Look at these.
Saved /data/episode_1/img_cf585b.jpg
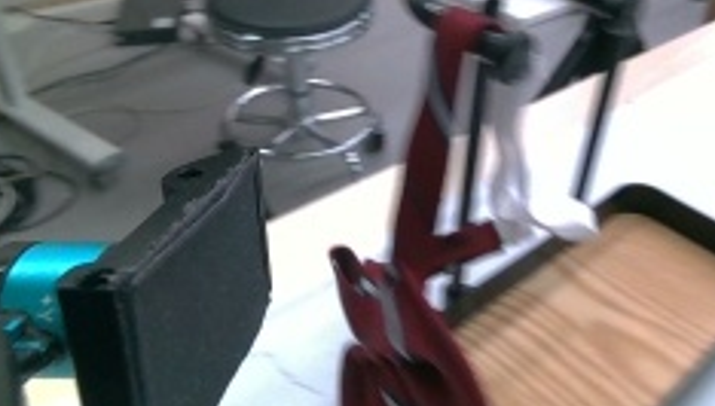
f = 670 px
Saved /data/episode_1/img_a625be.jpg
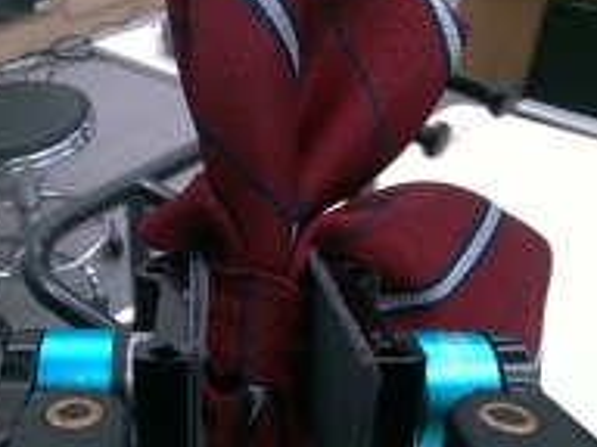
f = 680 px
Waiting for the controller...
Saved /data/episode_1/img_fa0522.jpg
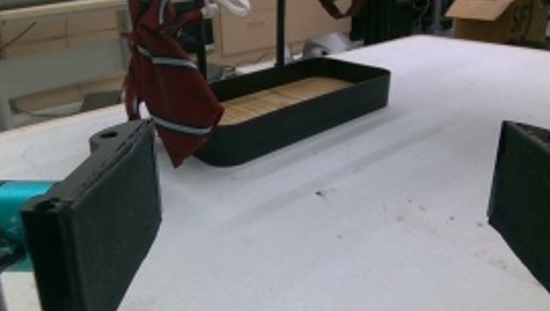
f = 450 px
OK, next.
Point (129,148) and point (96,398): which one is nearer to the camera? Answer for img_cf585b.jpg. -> It's point (96,398).
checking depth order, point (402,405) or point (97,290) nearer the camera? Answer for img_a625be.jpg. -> Point (402,405) is closer.
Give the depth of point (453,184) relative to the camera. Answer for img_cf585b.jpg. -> Depth: 16.8 inches.
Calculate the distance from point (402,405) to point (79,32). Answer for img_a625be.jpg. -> Somewhere around 119.6 inches.
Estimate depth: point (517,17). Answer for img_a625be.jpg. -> Roughly 86.9 inches from the viewpoint.
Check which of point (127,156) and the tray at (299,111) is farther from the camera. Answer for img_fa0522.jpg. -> It's the tray at (299,111).
